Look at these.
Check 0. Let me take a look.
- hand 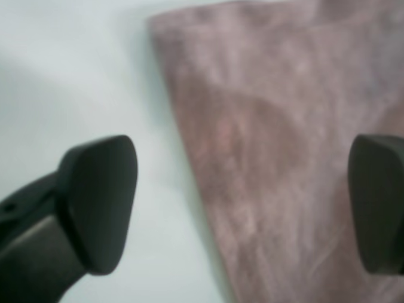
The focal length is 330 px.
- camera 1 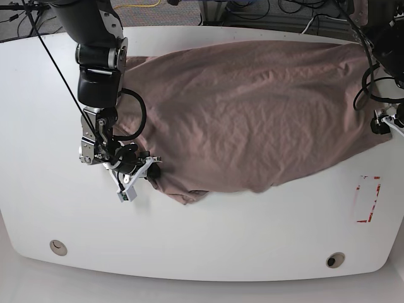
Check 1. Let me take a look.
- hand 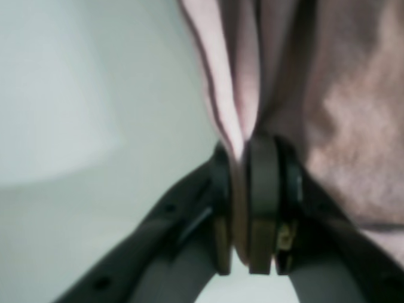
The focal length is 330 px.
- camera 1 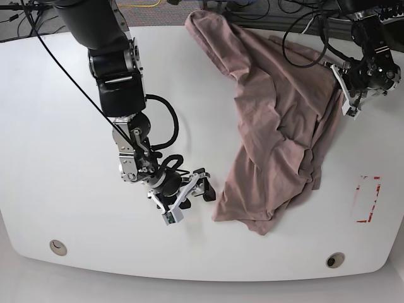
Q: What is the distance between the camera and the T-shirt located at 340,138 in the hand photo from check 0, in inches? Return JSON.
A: {"value_in": 5.1}
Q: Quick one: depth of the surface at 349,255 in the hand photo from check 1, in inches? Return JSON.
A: {"value_in": 2.5}
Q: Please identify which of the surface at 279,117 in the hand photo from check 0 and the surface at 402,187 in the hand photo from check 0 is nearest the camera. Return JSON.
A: {"value": "surface at 402,187 in the hand photo from check 0"}
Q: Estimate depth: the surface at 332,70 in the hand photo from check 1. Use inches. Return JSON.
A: {"value_in": 4.4}
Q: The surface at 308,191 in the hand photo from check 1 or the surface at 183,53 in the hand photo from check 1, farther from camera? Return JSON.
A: {"value": "surface at 183,53 in the hand photo from check 1"}
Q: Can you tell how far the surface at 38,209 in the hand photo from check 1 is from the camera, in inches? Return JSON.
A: {"value_in": 6.0}
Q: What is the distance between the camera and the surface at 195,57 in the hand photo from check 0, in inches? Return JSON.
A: {"value_in": 5.0}
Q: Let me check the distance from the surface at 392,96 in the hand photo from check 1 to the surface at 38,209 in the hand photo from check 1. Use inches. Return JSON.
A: {"value_in": 6.1}
